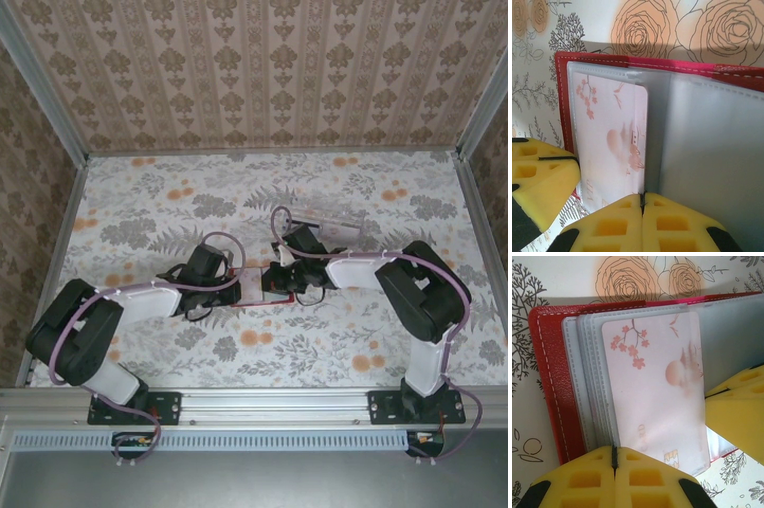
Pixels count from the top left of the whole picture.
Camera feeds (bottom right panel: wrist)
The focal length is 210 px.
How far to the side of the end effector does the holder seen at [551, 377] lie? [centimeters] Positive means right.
-2.6

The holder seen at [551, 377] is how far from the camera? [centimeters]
8.4

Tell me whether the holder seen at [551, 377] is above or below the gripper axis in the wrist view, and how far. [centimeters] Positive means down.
-3.7

